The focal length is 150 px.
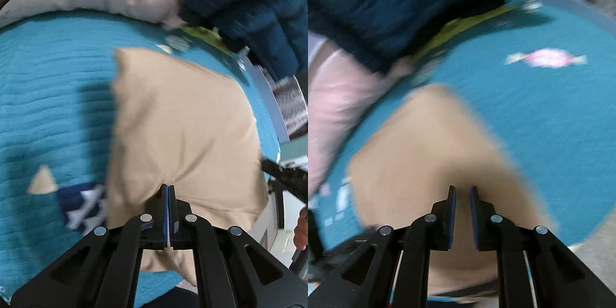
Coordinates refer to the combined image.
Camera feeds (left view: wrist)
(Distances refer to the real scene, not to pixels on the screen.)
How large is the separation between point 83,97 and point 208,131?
0.146 meters

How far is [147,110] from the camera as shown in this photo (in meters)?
0.107

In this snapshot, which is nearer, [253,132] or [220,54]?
[253,132]

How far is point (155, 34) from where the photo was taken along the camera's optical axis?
0.253m

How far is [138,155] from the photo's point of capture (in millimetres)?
100

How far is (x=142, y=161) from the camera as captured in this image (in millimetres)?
101

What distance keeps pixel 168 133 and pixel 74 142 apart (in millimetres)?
95

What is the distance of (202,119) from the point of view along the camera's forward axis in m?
0.137

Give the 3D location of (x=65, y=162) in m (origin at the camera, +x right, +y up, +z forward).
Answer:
(-0.087, -0.008, 0.124)

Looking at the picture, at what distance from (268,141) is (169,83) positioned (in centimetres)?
56.4

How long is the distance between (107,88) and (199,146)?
0.438 ft

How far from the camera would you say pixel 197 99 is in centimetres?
13.7

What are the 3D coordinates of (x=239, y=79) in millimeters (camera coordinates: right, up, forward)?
(338, 302, 459)

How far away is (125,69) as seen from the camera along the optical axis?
104mm

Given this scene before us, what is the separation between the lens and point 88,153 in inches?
5.44

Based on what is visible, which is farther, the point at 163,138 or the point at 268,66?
the point at 268,66

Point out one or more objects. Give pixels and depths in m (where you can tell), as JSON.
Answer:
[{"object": "teal bedspread", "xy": [35, 113]}, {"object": "tan garment", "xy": [179, 132], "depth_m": 0.121}]

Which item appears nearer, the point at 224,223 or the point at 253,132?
the point at 224,223
